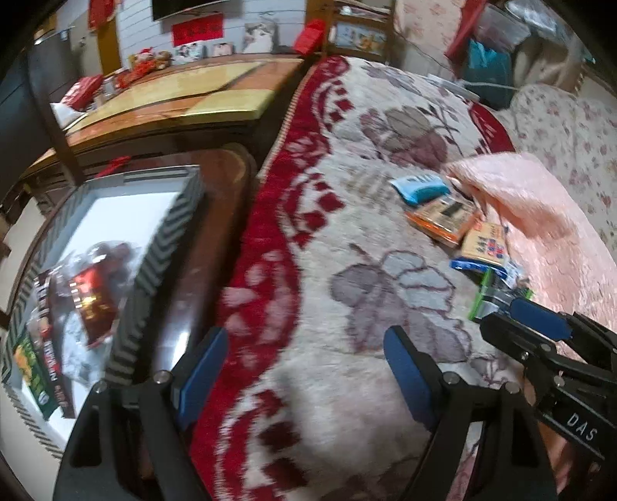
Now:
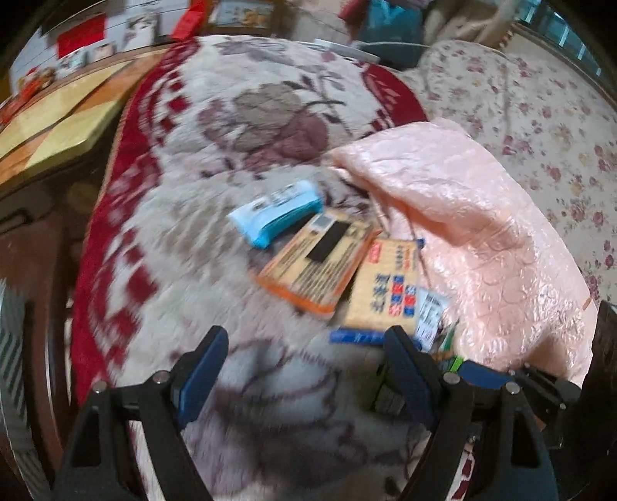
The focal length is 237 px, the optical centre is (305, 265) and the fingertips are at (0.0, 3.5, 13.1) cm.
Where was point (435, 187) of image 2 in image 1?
[517, 190]
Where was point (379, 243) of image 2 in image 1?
[480, 223]
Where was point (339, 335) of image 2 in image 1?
[457, 261]
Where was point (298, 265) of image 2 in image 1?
[436, 214]
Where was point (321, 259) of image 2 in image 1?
[449, 215]
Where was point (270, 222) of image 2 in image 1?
[418, 190]
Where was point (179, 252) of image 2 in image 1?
[357, 192]
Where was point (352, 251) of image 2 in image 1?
[466, 216]
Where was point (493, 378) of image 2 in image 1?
[551, 318]
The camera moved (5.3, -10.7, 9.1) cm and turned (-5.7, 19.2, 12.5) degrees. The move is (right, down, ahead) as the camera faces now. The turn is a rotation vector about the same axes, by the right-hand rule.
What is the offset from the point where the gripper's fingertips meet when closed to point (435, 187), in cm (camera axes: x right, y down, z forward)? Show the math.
Match in image 1: (517, 190)
Lens distortion: too large to triangulate
Depth ≈ 19.0 cm
Right of the camera ≈ 12.2 cm
Down from the camera ≈ -7.3 cm
Offset = (right, down, depth) - fingertips = (12.2, -7.3, 19.0) - (0.0, 3.5, 13.1) = (12.2, -10.8, 5.9) cm
Would the fingertips close on that exact spot? no
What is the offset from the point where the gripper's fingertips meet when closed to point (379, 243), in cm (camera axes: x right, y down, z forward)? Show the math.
Match in image 1: (480, 223)
Lens distortion: too large to triangulate
Depth ≈ 22.2 cm
Right of the camera ≈ 7.2 cm
Down from the camera ≈ -2.1 cm
Offset = (right, down, depth) - fingertips = (7.2, -2.1, 22.2) - (0.0, 3.5, 13.1) = (7.2, -5.6, 9.1) cm
Would the fingertips close on that exact spot? no
